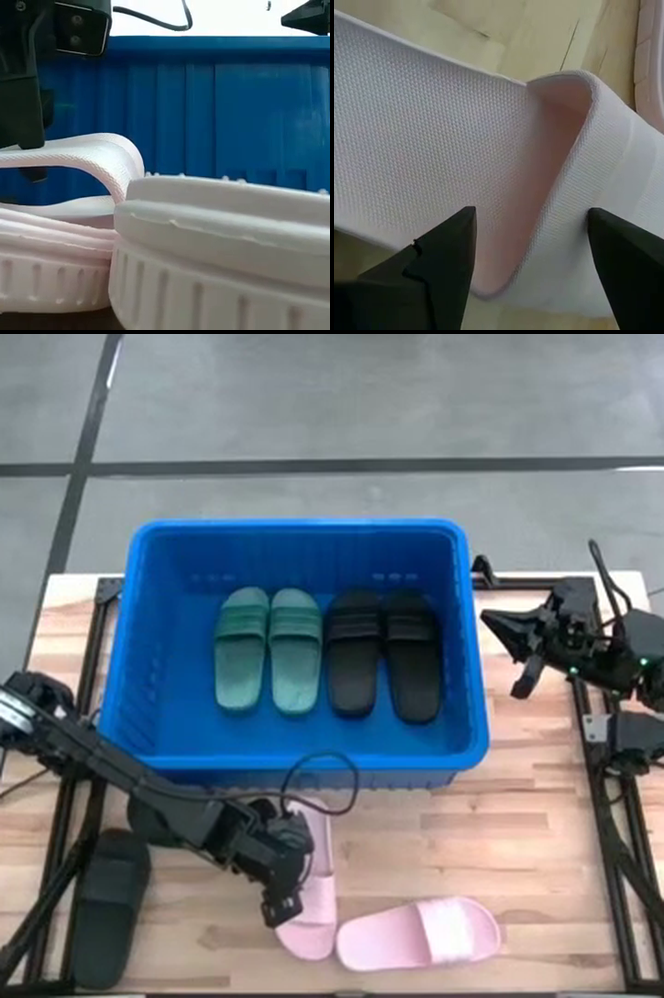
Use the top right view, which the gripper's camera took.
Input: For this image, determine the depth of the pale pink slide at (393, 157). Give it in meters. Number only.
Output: 0.120
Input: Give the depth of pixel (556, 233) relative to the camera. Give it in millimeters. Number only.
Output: 102
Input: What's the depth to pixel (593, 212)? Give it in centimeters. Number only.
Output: 10.2
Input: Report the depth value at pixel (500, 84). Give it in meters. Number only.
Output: 0.133
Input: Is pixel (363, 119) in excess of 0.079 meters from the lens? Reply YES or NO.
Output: YES
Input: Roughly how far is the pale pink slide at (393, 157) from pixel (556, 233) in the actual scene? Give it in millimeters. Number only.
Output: 70
